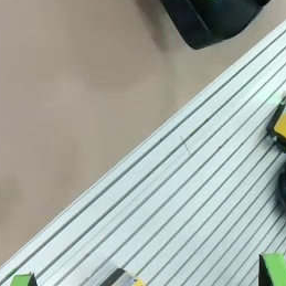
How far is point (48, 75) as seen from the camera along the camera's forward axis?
38.0 centimetres

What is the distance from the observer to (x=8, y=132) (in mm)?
359

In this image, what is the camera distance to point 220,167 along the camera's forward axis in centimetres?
72.2

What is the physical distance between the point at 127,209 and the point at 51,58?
0.299 m

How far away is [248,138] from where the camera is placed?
766mm

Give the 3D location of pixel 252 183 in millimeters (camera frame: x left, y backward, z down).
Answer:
(-219, -780, 81)

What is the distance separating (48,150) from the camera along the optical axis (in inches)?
15.13

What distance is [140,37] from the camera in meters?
0.442

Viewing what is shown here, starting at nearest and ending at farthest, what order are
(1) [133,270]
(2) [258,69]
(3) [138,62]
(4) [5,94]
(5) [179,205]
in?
(4) [5,94], (3) [138,62], (1) [133,270], (5) [179,205], (2) [258,69]

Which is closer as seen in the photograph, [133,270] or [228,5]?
[228,5]

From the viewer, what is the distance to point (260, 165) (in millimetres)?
795

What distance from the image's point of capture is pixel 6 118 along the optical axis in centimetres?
35.8

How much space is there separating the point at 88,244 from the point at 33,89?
0.283 metres

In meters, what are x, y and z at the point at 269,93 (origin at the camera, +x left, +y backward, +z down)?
(-0.262, -0.799, -0.104)

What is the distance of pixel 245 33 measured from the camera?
1.792 feet

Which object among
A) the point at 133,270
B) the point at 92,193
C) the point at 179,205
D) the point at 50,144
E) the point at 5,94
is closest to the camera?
the point at 5,94

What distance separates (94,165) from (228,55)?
0.803 feet

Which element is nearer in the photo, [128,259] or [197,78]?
[197,78]

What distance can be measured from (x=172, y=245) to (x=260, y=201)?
0.800ft

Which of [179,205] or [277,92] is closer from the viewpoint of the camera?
[179,205]

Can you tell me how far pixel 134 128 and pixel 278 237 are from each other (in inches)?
22.13

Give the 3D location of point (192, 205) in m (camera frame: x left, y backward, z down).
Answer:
(-0.086, -0.688, 0.107)

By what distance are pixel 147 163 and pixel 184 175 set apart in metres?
0.082
